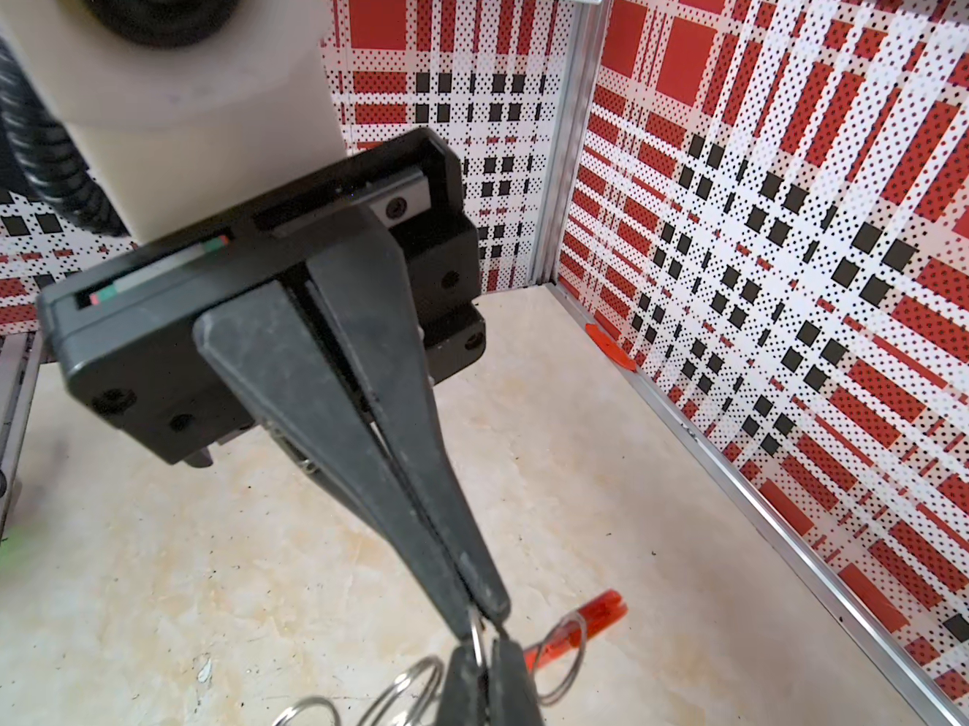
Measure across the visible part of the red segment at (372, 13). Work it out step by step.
True size ~ 6.4 cm
Edge pixels: (350, 13), (405, 15)
Size in the image = sqrt((405 - 350)**2 + (15 - 13)**2) = 55 px
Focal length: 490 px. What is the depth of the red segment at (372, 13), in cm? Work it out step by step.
Depth = focal length * true size / size in the image = 490 * 6.4 / 55 = 57.0 cm
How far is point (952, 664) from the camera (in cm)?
46.7
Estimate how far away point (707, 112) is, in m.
0.562
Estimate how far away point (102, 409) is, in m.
0.106
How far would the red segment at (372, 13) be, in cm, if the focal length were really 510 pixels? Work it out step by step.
Depth = focal length * true size / size in the image = 510 * 6.4 / 55 = 59.3 cm
